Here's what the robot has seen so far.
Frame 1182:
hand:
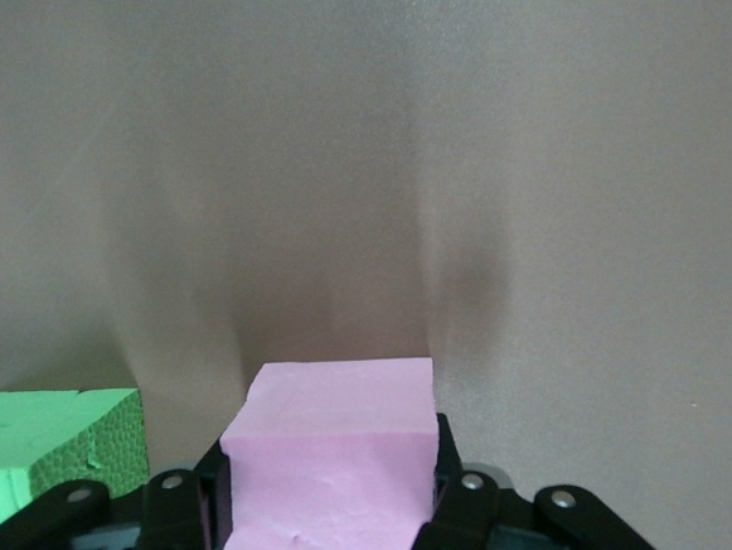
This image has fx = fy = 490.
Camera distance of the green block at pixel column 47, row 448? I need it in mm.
142
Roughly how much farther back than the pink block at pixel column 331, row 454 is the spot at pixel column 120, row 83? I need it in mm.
42
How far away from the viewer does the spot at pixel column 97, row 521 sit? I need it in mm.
105
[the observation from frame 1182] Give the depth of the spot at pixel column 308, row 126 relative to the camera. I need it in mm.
169
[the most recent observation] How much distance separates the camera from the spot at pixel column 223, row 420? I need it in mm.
187
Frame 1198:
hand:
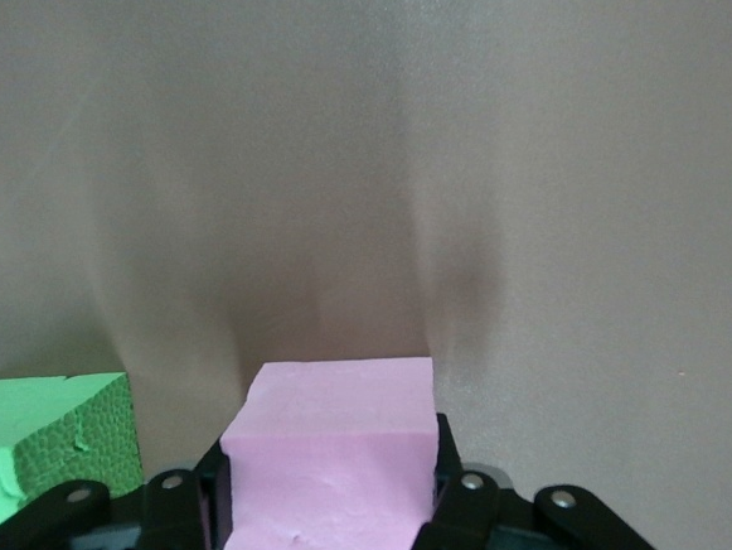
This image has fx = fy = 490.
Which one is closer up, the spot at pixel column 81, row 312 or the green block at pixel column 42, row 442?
green block at pixel column 42, row 442
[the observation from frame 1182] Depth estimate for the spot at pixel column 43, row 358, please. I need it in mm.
188
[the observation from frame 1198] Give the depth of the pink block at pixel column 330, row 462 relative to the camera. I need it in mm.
129
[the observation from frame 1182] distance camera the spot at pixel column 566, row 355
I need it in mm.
174
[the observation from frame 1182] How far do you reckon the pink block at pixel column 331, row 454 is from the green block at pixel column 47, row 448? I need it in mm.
85
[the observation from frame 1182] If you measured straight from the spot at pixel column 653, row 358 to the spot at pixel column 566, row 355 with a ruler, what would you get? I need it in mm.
31
